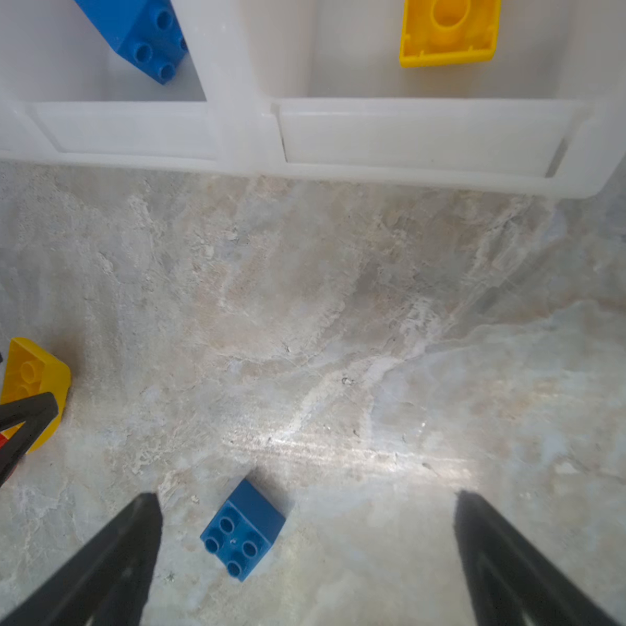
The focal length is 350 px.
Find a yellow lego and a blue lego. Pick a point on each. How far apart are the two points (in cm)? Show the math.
Yellow lego: pixel (450, 29), depth ~ 12.3 cm
Blue lego: pixel (242, 531), depth ~ 18.3 cm
Difference across the image ~ 21.7 cm
Depth difference = 18.3 - 12.3 = 6.0 cm
Straight-line distance = sqrt(difference across the image**2 + depth difference**2) = sqrt(21.7**2 + 6.0**2) = 22.5 cm
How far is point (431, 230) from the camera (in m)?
0.15
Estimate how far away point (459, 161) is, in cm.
11.6
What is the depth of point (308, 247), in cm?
17.4
